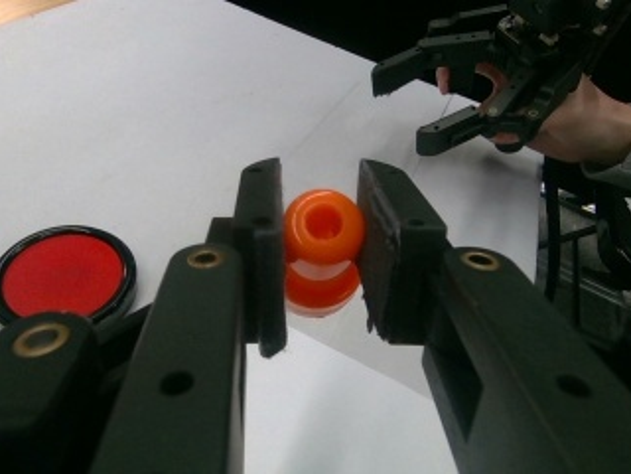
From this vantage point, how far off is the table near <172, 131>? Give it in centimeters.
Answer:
Somewhere near 32.2 cm.
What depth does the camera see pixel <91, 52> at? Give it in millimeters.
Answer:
About 370 mm.
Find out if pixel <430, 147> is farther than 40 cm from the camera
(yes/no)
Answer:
No.
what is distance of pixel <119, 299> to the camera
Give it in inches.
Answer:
I'd estimate 8.0 in.
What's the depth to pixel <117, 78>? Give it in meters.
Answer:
Its depth is about 0.353 m.
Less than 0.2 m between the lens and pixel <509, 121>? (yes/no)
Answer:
No.
